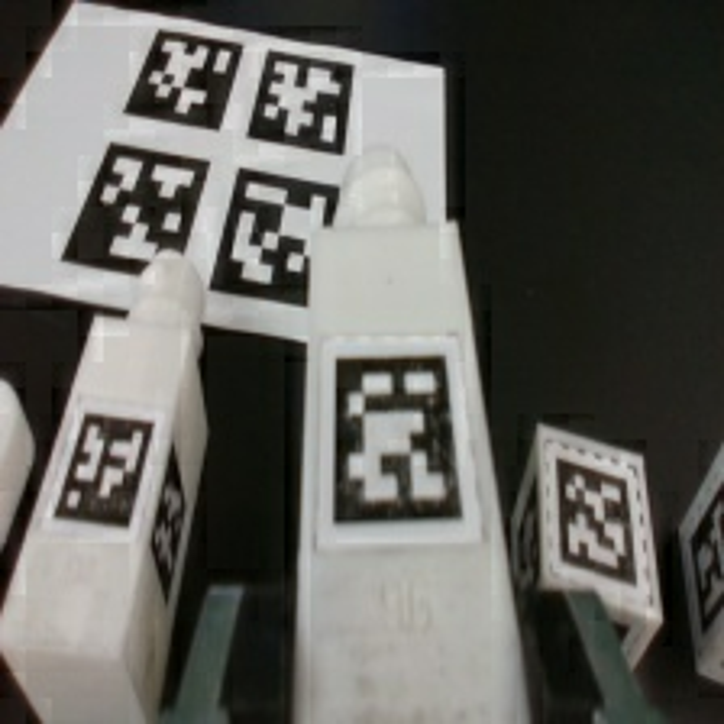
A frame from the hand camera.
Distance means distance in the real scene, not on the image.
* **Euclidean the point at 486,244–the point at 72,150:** 193 mm
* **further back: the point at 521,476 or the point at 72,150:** the point at 72,150
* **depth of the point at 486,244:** 231 mm
